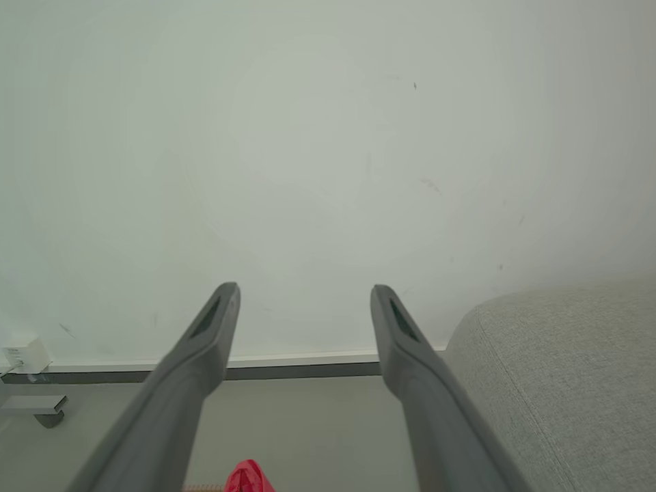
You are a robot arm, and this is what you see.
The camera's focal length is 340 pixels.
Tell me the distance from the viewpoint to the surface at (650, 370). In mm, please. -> Roughly 260 millimetres.
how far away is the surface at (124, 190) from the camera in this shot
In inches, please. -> Somewhere near 25.4 inches.
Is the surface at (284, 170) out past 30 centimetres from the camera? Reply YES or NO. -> YES
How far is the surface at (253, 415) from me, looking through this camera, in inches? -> It's roughly 27.6 inches from the lens.
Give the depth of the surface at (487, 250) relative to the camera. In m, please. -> Depth: 0.646 metres.
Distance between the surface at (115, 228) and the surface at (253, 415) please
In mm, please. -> Around 505 millimetres, point to point.
